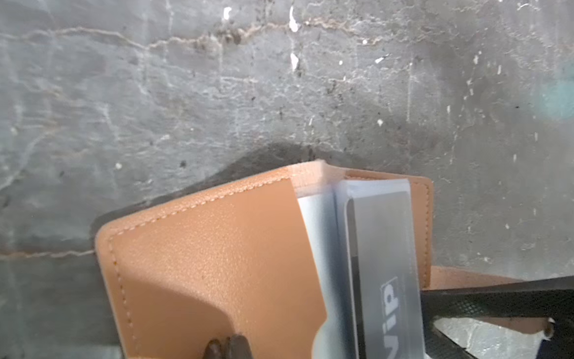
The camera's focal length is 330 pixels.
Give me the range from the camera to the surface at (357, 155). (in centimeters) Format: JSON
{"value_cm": 14.6}
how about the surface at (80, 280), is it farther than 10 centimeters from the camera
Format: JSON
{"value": false}
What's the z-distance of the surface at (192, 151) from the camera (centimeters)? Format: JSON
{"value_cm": 9.3}
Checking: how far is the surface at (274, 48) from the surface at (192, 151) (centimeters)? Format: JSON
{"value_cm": 4.7}
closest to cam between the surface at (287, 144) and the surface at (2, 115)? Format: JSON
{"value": "surface at (2, 115)"}
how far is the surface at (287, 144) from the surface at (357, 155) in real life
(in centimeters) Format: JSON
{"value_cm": 4.0}
